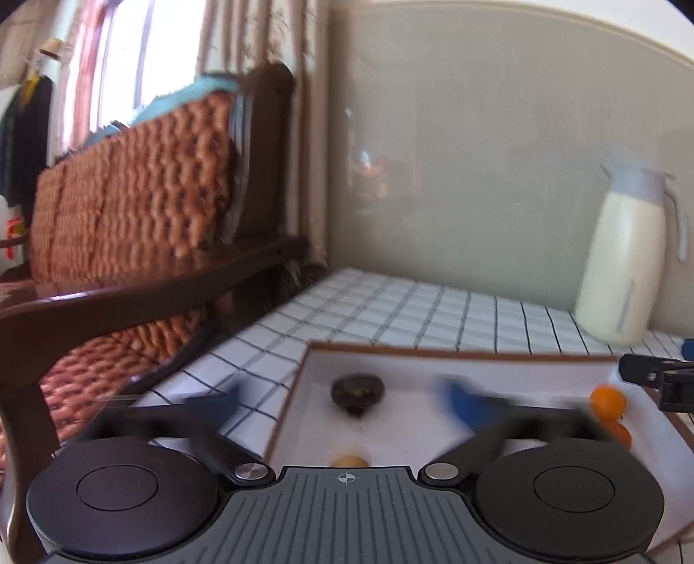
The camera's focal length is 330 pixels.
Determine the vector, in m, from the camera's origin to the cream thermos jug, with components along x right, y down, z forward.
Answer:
(0.379, -0.010, 0.334)
